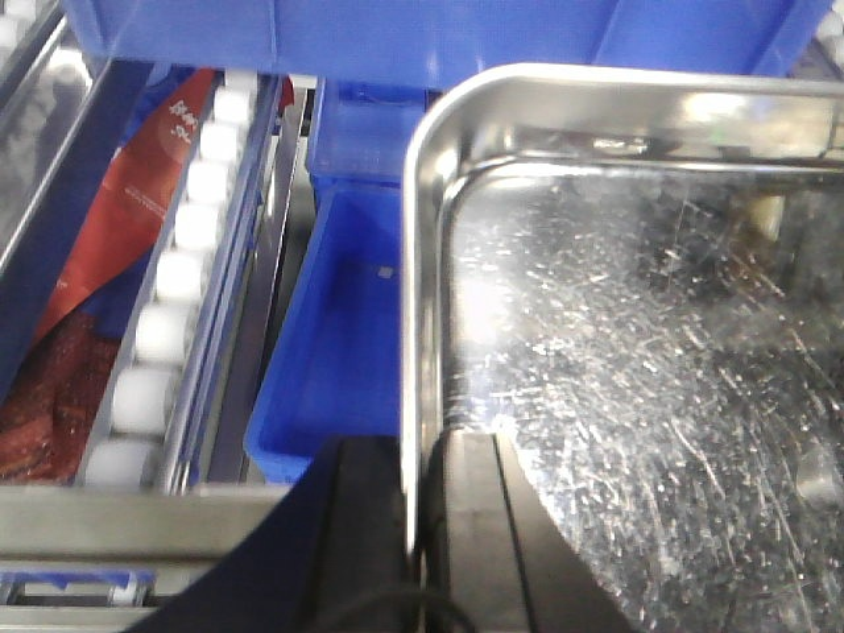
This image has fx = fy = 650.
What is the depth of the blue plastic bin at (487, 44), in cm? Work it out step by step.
Actual size ≈ 41.8 cm
Opposite edges: (82, 44), (806, 44)
Size in the image = 806 − 82 = 724 px
Distance from the camera = focal length × actual size ÷ size in the image = 650 × 41.8 ÷ 724 = 37.5 cm
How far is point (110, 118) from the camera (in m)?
0.390
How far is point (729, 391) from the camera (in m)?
0.169
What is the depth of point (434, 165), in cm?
18.6
